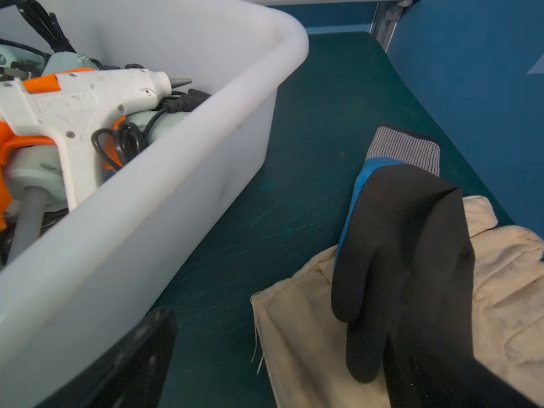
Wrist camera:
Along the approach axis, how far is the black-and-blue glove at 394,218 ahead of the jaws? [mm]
110

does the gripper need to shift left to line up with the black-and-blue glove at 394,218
Nope.

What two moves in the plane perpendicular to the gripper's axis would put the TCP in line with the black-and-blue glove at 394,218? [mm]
right: 100, down: 21

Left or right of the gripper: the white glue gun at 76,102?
left

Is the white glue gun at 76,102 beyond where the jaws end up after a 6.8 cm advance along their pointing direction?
Yep.

